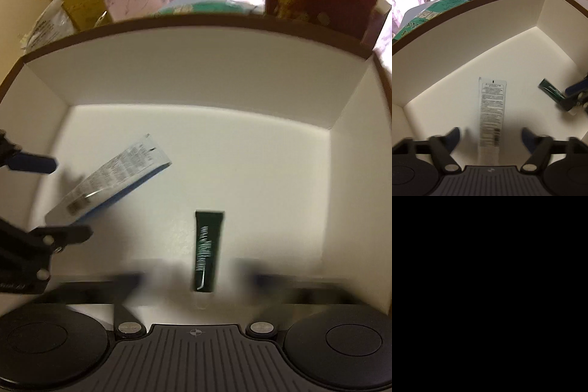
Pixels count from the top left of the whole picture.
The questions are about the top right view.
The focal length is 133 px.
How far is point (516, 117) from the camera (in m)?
0.206
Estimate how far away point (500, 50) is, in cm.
24.6
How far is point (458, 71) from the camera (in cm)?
23.0
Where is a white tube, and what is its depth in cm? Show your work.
Pixel: (492, 108)
Edges: (479, 121), (503, 121)
Span in pixels = 503 - 479 = 24 px
Physical span ≈ 3.4 cm
Distance from the camera = focal length * physical span / span in pixels = 133 * 3.4 / 24 = 18.8 cm
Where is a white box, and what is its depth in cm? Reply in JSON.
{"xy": [451, 42], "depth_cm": 17.0}
